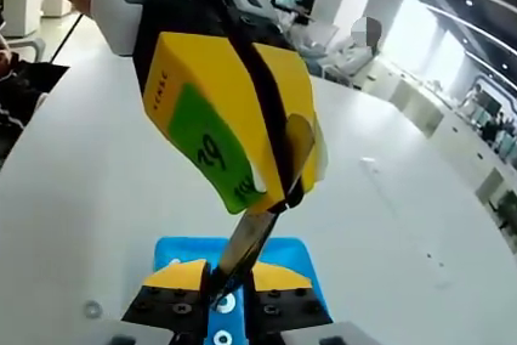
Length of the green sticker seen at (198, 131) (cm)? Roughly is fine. 3
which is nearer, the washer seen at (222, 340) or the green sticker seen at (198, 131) green sticker
